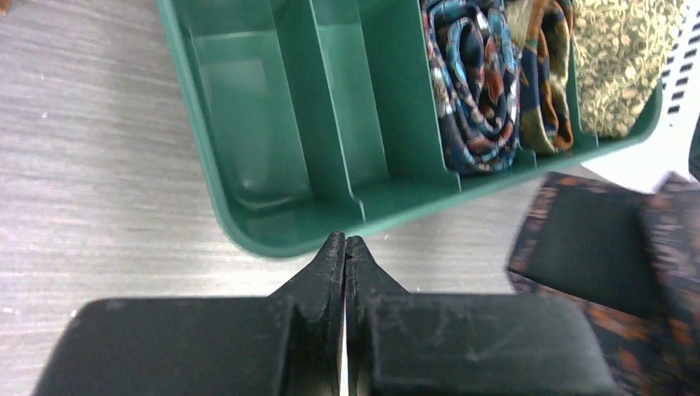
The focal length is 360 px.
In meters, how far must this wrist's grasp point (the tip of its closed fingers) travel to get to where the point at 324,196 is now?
0.068

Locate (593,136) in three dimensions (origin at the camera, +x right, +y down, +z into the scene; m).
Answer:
(0.164, -0.043, 0.238)

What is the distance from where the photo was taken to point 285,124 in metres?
0.224

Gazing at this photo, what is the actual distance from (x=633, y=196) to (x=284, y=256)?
0.480 ft

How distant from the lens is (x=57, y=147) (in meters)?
0.182

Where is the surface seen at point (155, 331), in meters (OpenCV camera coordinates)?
(-0.018, 0.012, 0.032)

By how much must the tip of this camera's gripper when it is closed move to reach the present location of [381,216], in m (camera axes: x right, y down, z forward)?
(0.018, -0.010, 0.022)

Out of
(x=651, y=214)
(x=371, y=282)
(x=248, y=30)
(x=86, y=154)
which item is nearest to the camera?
(x=371, y=282)

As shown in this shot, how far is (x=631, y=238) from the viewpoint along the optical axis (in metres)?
0.140

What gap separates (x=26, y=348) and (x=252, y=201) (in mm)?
139

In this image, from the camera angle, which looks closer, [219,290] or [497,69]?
[497,69]

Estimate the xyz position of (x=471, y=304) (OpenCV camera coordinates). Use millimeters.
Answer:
(12, 10, 34)

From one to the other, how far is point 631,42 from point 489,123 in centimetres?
11.4

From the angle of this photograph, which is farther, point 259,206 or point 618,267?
point 259,206

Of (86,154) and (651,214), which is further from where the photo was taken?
(86,154)

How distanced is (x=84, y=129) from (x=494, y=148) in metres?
0.220

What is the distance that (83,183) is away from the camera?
0.188 metres

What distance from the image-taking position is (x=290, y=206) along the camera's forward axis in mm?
227

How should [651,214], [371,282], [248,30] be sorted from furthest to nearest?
[248,30]
[651,214]
[371,282]

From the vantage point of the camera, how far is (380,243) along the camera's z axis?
264mm

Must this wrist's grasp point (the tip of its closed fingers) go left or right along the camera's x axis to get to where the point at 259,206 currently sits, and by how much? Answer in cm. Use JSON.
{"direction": "left", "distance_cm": 5.4}

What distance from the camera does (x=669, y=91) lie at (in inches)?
9.60

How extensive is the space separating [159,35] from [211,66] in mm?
30

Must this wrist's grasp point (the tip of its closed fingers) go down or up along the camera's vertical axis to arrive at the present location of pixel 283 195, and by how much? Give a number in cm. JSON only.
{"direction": "up", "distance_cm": 2.1}

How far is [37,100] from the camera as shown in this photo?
0.582 ft

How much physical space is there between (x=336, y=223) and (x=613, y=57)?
210 mm

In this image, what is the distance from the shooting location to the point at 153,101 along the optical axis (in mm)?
197
